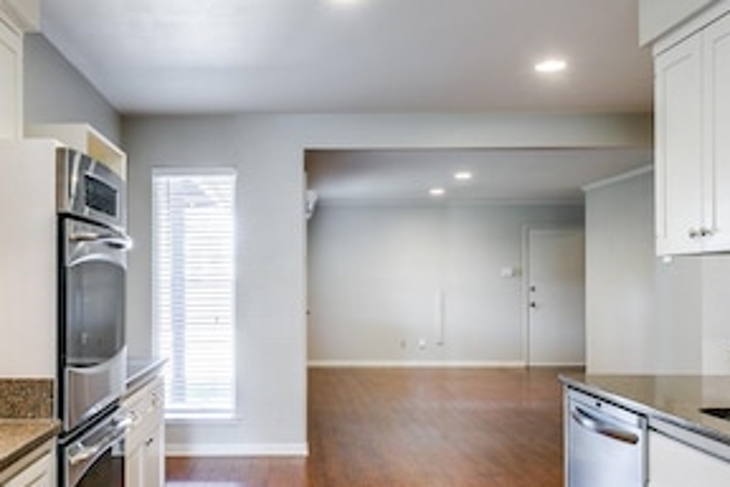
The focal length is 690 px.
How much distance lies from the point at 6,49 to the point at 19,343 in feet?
3.79

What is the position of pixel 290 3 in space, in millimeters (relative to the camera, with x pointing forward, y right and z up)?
(3210, -363, 1081)

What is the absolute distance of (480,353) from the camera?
10254 millimetres

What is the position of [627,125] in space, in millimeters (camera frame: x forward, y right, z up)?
(5531, 1891, 850)

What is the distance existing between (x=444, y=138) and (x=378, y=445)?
2416 millimetres

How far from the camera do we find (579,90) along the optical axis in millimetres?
4863

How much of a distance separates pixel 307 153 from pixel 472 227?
5159 mm

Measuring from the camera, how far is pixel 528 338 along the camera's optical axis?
10222 mm

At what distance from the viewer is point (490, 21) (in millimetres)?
3559

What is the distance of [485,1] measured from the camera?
3.32 metres

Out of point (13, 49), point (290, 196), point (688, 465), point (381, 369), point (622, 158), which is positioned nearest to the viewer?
point (688, 465)

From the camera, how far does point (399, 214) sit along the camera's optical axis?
1019cm

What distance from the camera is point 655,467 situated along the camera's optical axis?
2.08m

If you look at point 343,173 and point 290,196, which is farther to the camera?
point 343,173

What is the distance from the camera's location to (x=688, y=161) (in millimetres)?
2629

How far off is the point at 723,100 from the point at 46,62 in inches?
117

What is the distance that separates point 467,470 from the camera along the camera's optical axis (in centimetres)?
472

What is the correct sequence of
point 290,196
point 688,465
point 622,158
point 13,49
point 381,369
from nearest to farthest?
point 688,465 < point 13,49 < point 290,196 < point 622,158 < point 381,369

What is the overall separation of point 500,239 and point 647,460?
8.24m

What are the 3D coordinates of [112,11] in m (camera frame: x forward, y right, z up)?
(3.17, -1.19, 1.08)

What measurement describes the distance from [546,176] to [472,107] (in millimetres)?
3139

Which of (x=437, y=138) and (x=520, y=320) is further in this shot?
(x=520, y=320)

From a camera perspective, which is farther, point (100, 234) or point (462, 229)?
point (462, 229)
